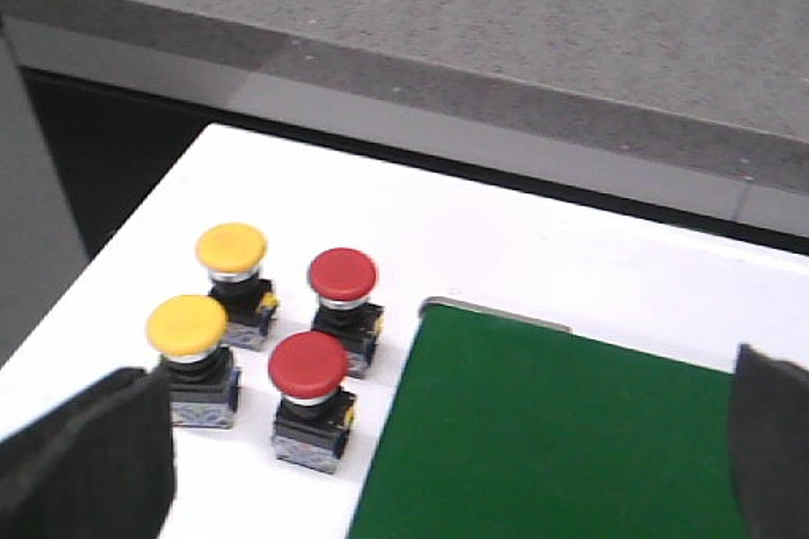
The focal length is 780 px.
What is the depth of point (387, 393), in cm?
45.1
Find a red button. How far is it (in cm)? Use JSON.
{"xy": [341, 273], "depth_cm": 41.5}
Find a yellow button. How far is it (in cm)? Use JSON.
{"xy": [186, 325], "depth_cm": 38.1}
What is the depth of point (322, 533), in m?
0.388
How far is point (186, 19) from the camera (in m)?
0.568
